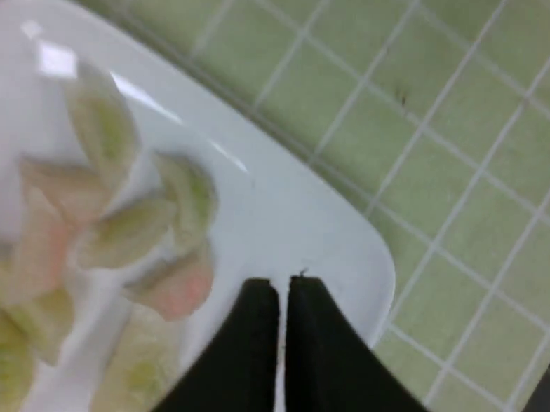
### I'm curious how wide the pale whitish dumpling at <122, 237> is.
approximately 2.4 cm

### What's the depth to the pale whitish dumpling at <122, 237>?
approximately 30.6 cm

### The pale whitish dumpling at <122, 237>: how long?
approximately 5.3 cm

